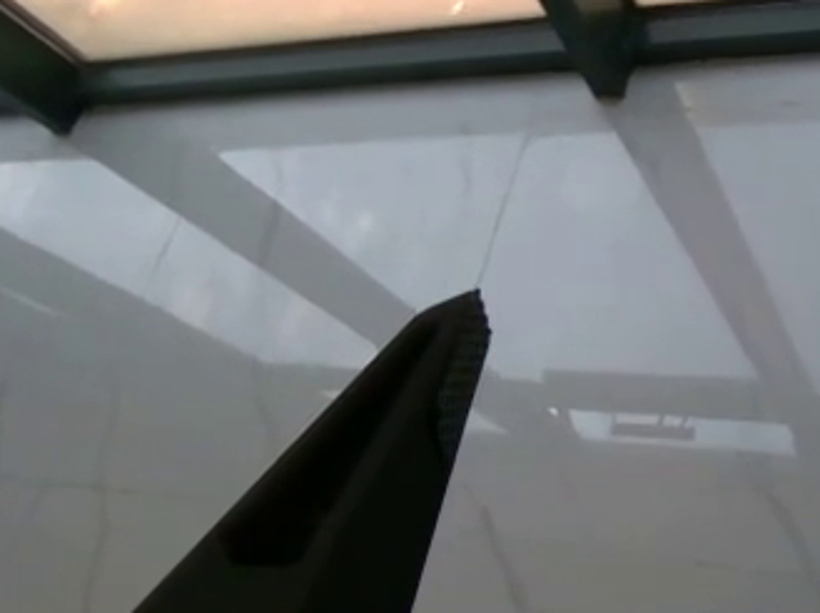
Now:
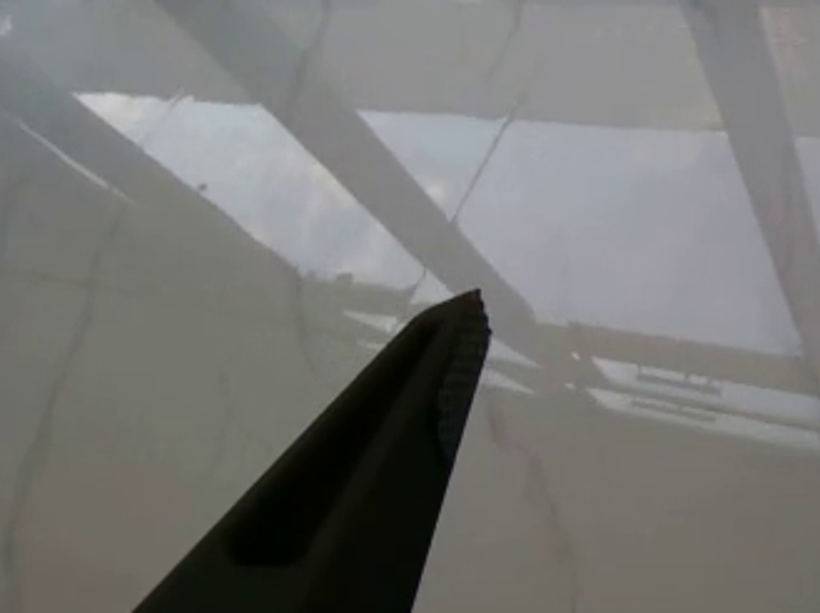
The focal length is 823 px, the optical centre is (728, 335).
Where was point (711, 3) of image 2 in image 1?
[651, 154]
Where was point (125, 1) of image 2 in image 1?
[65, 163]
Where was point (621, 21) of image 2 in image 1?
[569, 176]
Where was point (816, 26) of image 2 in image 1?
[751, 172]
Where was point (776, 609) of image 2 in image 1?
out of view
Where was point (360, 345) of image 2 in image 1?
hidden
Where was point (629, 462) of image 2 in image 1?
out of view
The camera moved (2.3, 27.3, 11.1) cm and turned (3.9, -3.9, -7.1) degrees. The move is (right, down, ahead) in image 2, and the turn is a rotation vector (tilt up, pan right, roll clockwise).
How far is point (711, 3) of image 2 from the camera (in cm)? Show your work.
In image 1: (651, 154)
Lens distortion: small
With the camera's turn undone = (651, 154) rotated by (-3.9, 3.9, 7.1) degrees = (727, 208)
Disparity in y = 208 - 3 = 205 px
Pixels from centre = 208 - 335 = -127 px
Depth = (focal length * move down - pixels from centre * move ahead) / disparity = (823 * 27.3 - (-127) * 11.1) / 205 = (22467.9 - (-1409.7)) / 205 = 23877.6 / 205 = 116.5 cm
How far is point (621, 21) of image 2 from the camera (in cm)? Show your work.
In image 1: (569, 176)
Lens distortion: small
With the camera's turn undone = (569, 176) rotated by (-3.9, 3.9, 7.1) degrees = (645, 220)
Disparity in y = 220 - 21 = 199 px
Pixels from centre = 220 - 335 = -115 px
Depth = (focal length * move down - pixels from centre * move ahead) / disparity = (823 * 27.3 - (-115) * 11.1) / 199 = (22467.9 - (-1276.5)) / 199 = 23744.4 / 199 = 119.3 cm
